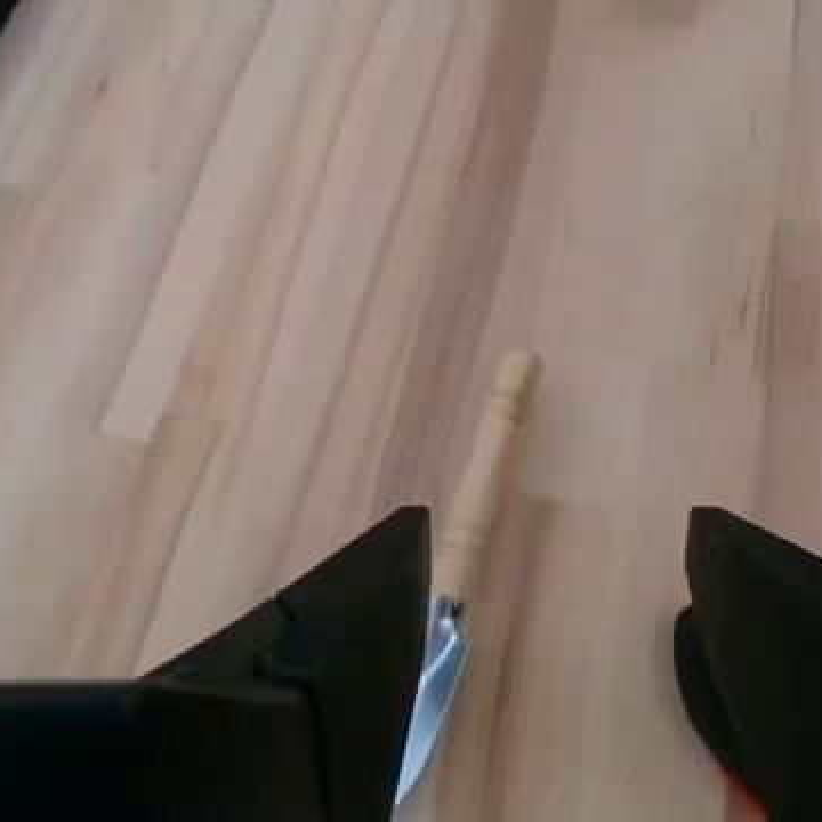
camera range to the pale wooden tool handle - 269 mm
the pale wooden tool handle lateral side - left
